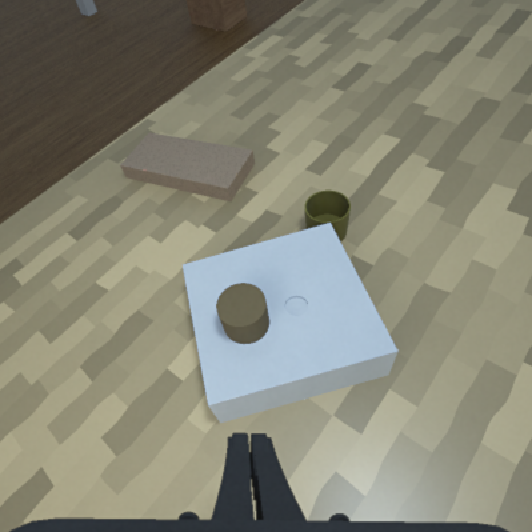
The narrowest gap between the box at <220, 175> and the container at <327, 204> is 10 centimetres.
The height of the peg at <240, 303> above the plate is 3 centimetres.
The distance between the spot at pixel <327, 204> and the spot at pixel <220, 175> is 13 centimetres.
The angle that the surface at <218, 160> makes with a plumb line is 90 degrees.
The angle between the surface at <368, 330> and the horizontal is 0 degrees.
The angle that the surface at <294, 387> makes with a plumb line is 1 degree.
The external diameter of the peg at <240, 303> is 4 centimetres.
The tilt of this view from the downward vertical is 36 degrees.
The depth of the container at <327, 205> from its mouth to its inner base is 3 centimetres.
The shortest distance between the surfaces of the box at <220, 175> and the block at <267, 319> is 11 centimetres.
